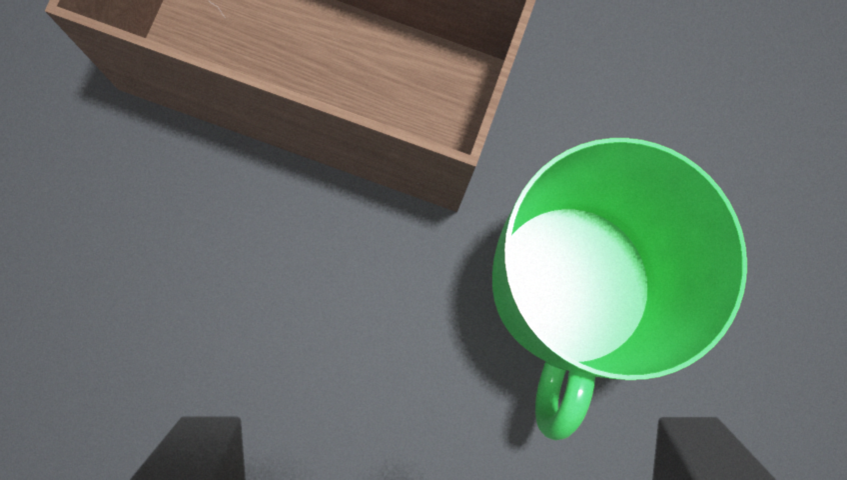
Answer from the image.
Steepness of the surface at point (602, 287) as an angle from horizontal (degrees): 0
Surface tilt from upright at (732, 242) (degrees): 1
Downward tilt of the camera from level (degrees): 80
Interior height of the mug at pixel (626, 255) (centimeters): 9
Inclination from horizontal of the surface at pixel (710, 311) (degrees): 88
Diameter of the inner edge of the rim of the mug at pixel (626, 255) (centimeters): 9
